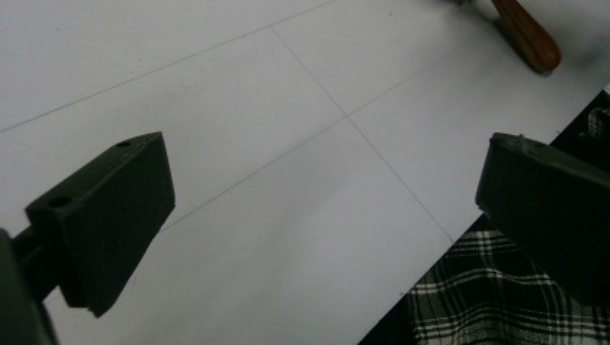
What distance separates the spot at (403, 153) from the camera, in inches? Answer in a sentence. The camera is separated from the spot at (403, 153) by 8.5 inches.
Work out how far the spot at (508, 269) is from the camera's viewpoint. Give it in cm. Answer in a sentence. Looking through the camera, the spot at (508, 269) is about 22.9 centimetres away.
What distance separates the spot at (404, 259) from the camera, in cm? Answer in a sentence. The spot at (404, 259) has a depth from the camera of 18.6 centimetres.
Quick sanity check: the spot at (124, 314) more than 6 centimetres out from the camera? yep
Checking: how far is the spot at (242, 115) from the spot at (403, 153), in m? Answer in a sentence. Measured point to point, the spot at (242, 115) and the spot at (403, 153) are 0.112 metres apart.
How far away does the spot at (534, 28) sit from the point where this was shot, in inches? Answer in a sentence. The spot at (534, 28) appears at a camera distance of 10.9 inches.
